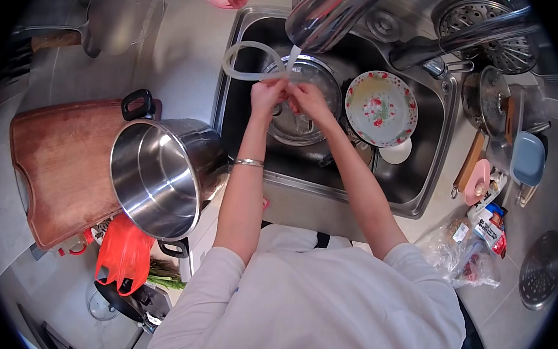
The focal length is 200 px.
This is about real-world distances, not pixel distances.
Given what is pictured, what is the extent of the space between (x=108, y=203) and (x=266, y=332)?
1.371 feet

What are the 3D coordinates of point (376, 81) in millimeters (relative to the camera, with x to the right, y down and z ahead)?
(251, -240, 428)

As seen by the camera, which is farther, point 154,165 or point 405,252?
point 154,165

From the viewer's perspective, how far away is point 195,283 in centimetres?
21.1

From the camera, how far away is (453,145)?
1.201ft

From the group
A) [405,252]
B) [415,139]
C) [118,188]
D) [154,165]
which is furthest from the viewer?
[415,139]

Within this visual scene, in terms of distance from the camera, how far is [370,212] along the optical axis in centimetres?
33.0

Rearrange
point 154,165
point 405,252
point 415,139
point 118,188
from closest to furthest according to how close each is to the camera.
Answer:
point 405,252 → point 118,188 → point 154,165 → point 415,139

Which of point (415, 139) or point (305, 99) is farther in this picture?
point (415, 139)

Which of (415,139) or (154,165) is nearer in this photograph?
(154,165)

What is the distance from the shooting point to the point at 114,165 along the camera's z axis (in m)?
0.306

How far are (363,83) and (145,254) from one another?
2.496 feet

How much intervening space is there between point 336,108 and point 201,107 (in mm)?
368

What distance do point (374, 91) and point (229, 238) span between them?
18.64 inches

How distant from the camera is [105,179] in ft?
0.989

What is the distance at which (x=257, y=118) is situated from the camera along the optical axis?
0.360 metres

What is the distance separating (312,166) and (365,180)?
0.383 m

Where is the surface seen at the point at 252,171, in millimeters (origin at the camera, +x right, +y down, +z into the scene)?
(-46, -5, 339)

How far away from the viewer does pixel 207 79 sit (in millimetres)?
393

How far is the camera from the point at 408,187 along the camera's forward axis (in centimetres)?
48.2

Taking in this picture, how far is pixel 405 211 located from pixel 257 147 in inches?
16.98

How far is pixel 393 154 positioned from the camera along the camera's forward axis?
539mm

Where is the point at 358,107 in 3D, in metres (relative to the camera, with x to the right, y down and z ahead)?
(0.199, -0.170, 0.452)
